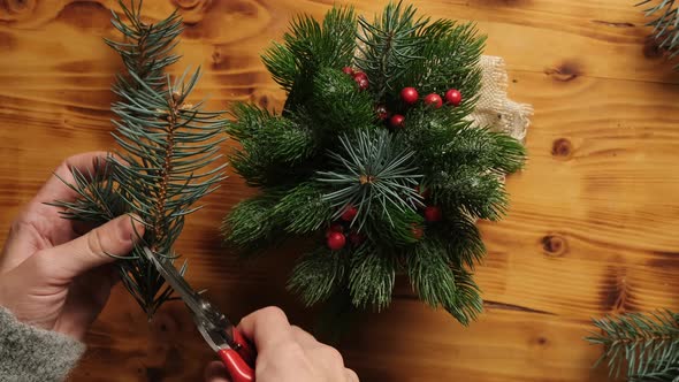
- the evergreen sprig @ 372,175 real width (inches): 2.4
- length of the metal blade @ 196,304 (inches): 3.1
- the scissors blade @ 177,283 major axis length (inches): 2.1
